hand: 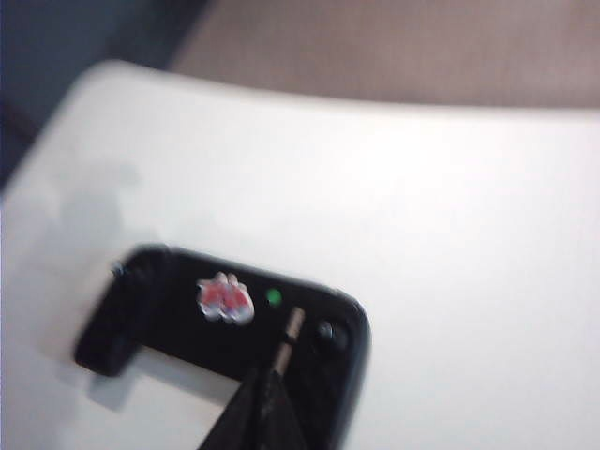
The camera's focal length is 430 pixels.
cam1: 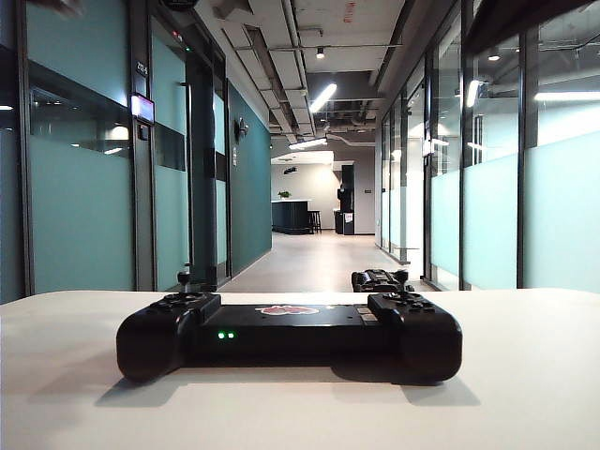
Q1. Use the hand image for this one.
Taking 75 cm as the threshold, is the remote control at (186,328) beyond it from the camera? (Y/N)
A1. N

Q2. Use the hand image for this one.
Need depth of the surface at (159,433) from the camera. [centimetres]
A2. 32.5

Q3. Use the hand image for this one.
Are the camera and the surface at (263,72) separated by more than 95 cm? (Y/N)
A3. Y

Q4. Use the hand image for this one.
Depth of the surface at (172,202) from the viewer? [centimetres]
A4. 41.6

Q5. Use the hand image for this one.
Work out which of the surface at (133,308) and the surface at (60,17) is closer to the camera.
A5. surface at (133,308)

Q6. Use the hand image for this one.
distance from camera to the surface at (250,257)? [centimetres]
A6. 36.7

